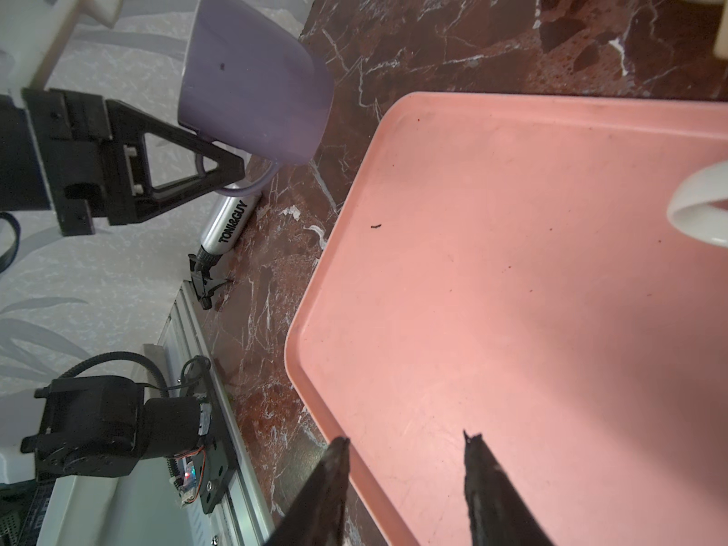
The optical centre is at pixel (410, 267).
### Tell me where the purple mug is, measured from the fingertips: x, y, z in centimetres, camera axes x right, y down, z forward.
(-8.7, -15.8, 9.1)

